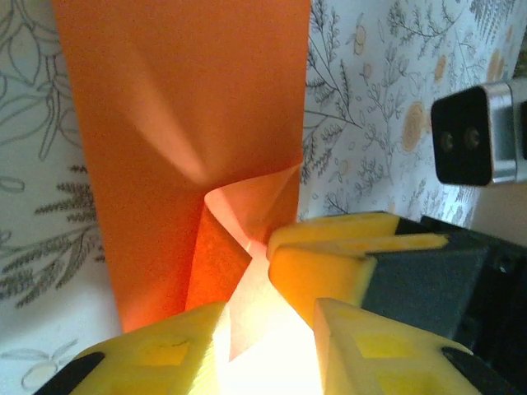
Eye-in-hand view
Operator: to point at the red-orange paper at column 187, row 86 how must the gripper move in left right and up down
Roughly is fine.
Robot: Left 3cm, up 6cm.
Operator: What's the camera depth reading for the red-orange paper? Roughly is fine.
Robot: Approx. 10cm.
